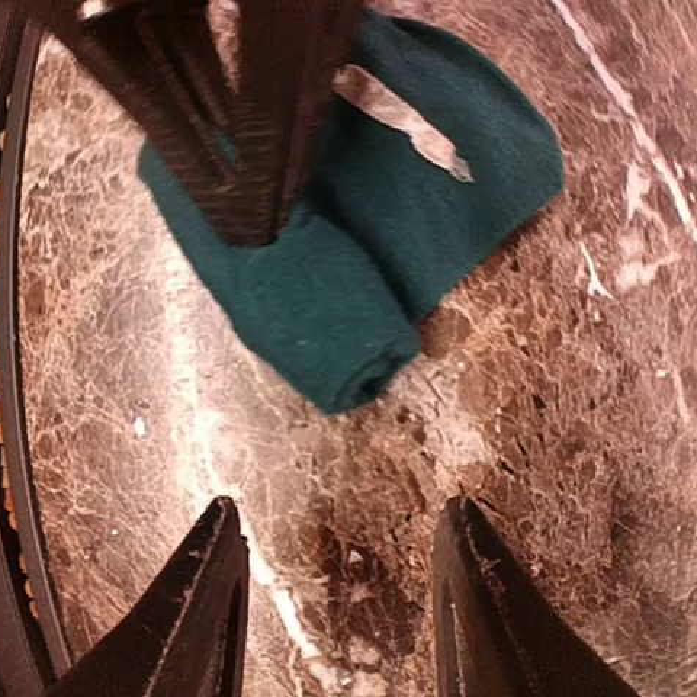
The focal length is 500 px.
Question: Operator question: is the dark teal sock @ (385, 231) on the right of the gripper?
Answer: Yes.

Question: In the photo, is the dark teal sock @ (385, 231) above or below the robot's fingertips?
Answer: Above.

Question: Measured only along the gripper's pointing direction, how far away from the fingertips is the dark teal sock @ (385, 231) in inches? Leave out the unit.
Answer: 2.9

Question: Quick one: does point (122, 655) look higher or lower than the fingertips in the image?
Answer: Lower.

